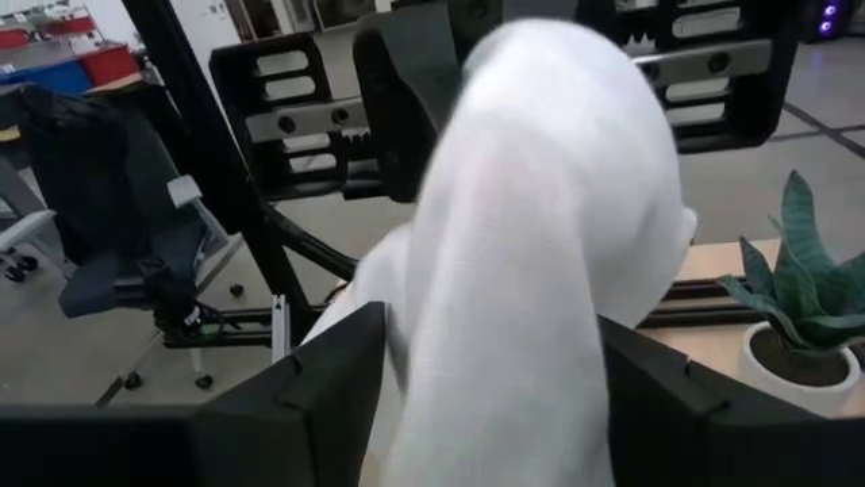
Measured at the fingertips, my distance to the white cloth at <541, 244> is 4 cm.
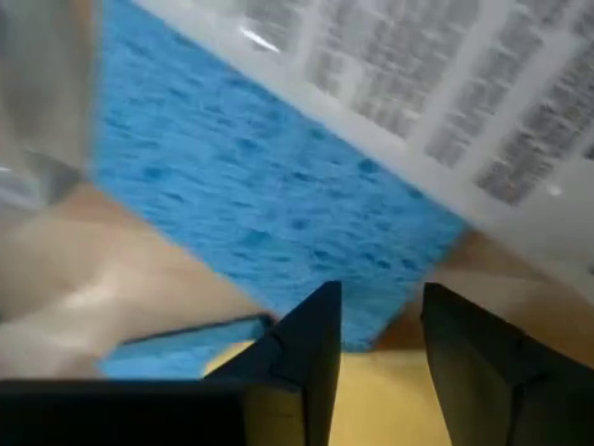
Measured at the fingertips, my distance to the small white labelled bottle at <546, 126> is 6 cm.
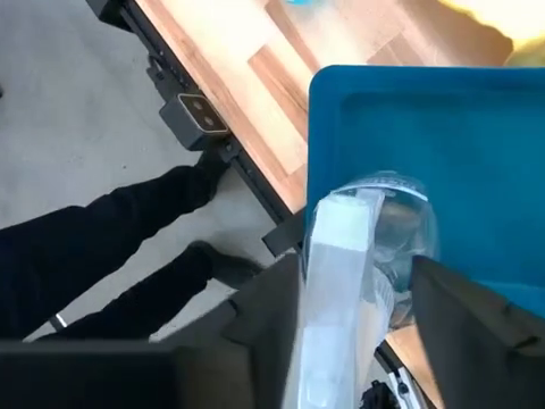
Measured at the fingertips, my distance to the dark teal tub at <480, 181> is 25 cm.
